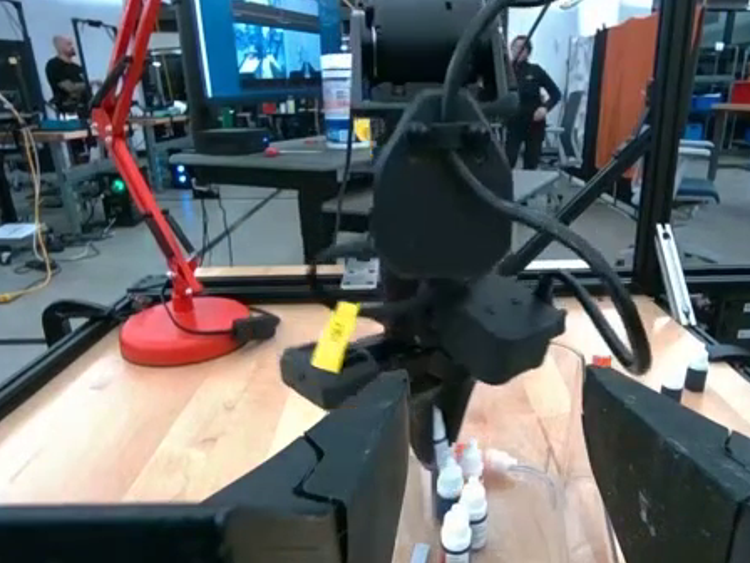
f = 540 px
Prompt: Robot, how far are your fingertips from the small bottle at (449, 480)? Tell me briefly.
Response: Around 26.6 centimetres to the small bottle at (449, 480).

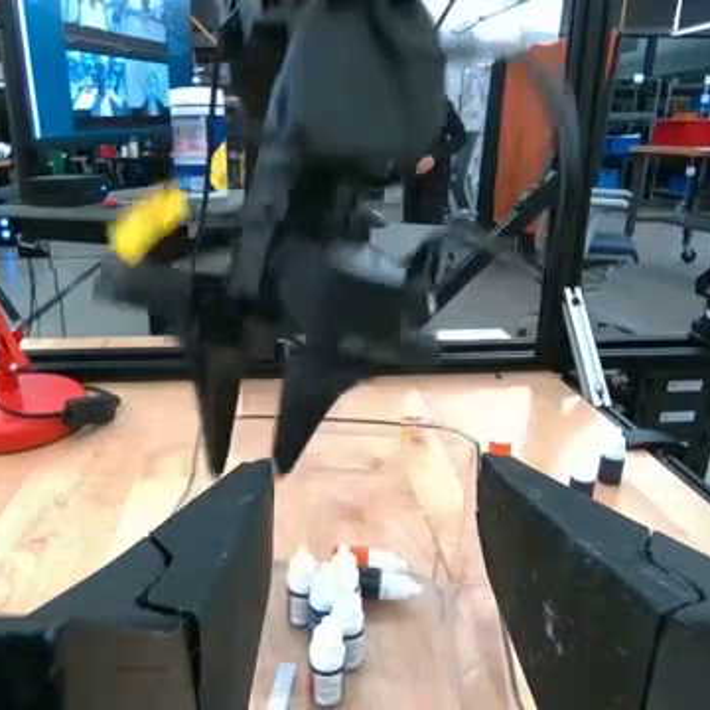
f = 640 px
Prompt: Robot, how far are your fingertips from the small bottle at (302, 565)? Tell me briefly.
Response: Around 31.0 centimetres to the small bottle at (302, 565).

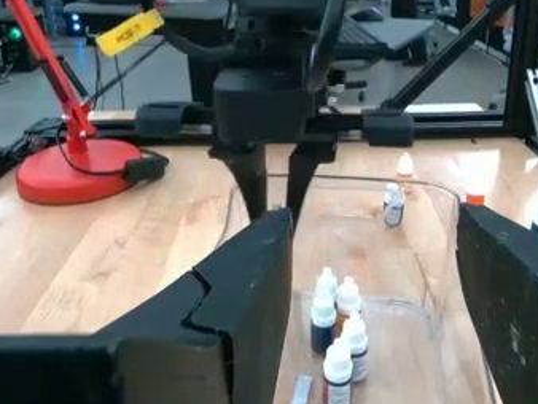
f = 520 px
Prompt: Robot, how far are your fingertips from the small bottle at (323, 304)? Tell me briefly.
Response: Around 29.8 centimetres to the small bottle at (323, 304).

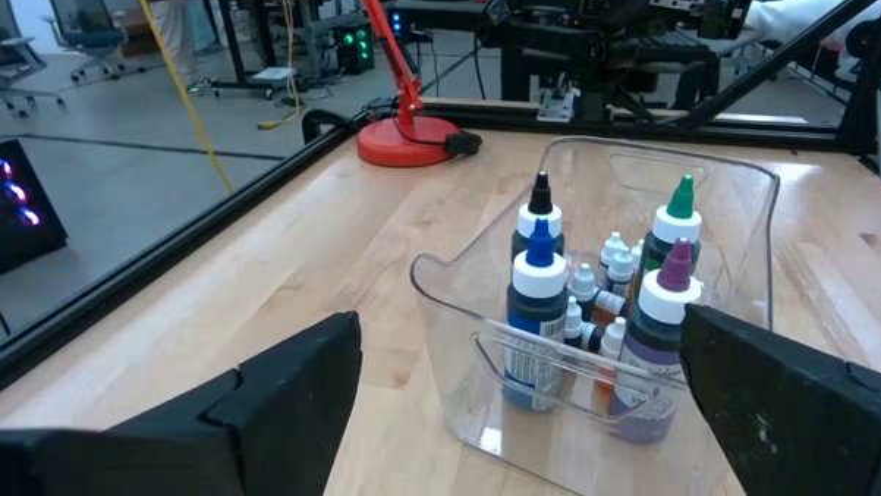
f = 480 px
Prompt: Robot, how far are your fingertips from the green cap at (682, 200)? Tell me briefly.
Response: Around 18.2 centimetres to the green cap at (682, 200).

